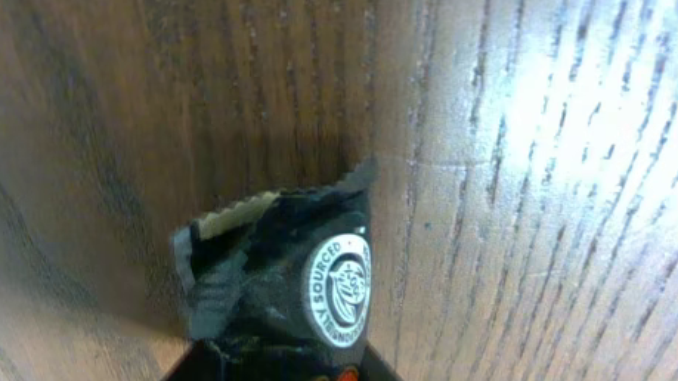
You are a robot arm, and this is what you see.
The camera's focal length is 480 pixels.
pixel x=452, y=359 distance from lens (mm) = 101
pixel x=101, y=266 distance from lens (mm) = 88
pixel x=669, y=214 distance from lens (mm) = 80
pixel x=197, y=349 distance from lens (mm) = 80
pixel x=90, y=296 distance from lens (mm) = 93
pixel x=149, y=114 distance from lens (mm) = 71
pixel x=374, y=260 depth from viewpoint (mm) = 86
